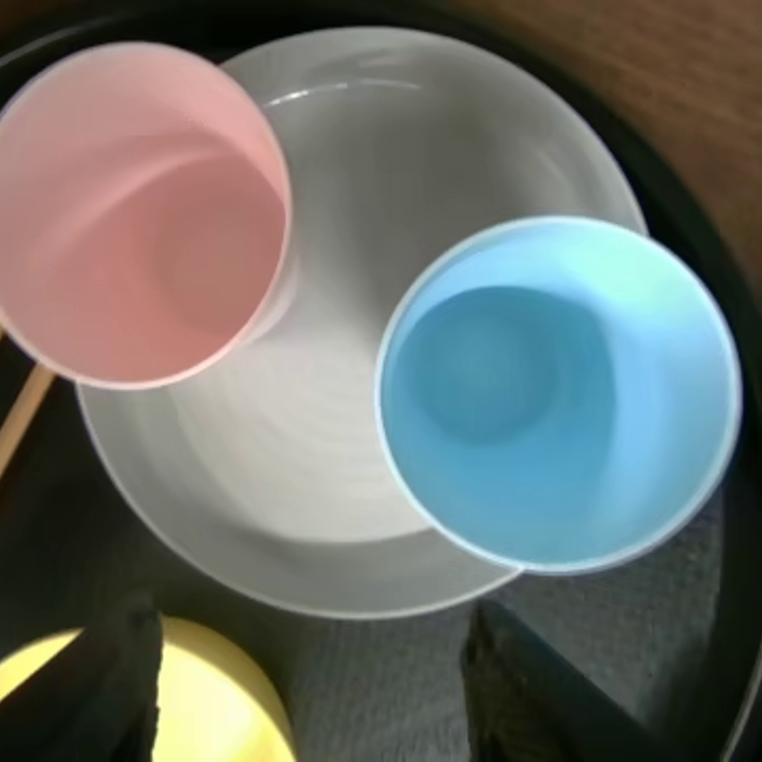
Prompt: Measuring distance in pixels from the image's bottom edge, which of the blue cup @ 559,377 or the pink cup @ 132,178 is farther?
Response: the pink cup

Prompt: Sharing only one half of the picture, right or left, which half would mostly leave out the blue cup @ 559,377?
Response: left

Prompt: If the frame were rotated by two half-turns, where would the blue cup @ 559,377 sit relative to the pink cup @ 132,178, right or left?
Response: right

